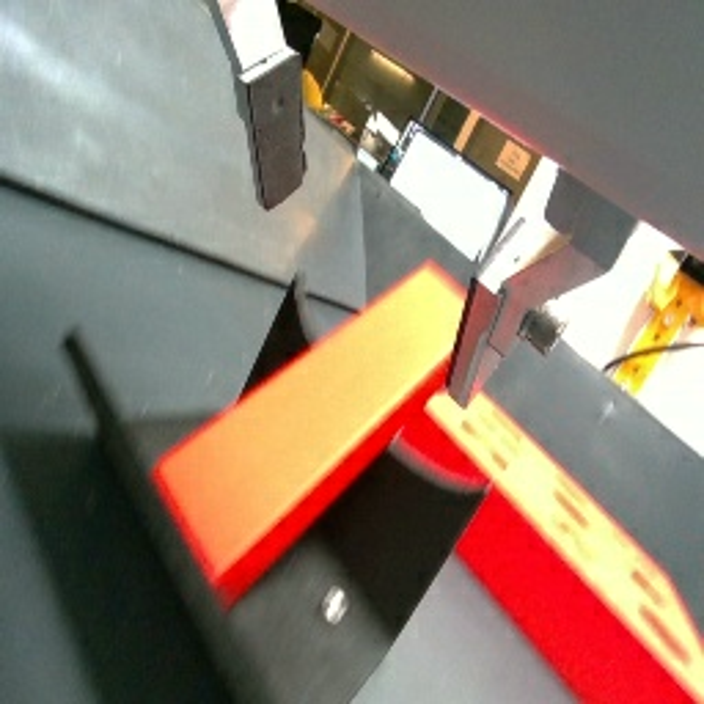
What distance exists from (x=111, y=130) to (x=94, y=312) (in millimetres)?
147

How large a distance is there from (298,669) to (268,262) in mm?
362

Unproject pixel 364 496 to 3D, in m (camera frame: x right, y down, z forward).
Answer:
(0.009, 0.049, 0.193)

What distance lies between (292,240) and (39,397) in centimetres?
36.8

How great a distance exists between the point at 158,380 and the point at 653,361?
0.603 meters

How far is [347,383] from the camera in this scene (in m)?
0.172

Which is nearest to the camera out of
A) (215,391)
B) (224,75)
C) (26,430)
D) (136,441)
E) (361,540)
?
(136,441)

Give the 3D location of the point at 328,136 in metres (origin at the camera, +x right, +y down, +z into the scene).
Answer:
(-0.022, -0.239, 0.630)

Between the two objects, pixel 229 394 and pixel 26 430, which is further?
pixel 229 394

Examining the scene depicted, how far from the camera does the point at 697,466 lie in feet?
1.583

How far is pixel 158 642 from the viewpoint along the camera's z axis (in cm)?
13.1

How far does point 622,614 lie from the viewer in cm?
25.1

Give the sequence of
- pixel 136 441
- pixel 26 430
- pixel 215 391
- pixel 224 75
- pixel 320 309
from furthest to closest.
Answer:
pixel 320 309 → pixel 224 75 → pixel 215 391 → pixel 26 430 → pixel 136 441

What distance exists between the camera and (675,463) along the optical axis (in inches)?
19.32

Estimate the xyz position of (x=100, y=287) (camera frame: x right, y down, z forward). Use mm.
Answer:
(-144, -29, 252)

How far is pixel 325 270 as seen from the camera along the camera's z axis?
0.574 metres

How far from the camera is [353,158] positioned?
694mm

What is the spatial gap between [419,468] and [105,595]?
0.119 metres

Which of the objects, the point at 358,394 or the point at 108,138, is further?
the point at 108,138

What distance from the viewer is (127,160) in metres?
0.331

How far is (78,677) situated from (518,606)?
253mm

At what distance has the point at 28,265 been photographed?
22.3cm

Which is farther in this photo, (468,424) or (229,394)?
(468,424)
